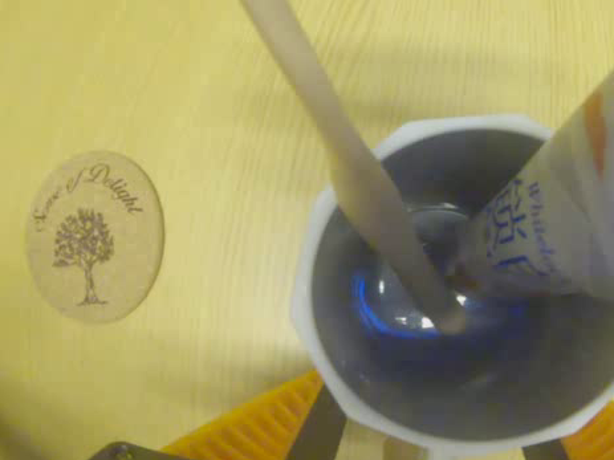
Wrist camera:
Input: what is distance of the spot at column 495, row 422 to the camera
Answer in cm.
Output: Roughly 8.4 cm
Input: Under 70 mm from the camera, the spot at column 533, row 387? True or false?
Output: False
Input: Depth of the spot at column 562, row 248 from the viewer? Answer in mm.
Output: Roughly 56 mm
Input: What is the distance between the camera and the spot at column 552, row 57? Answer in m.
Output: Roughly 0.180 m
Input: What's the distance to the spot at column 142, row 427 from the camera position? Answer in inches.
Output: Roughly 7.3 in
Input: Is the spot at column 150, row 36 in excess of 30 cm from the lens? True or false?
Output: False
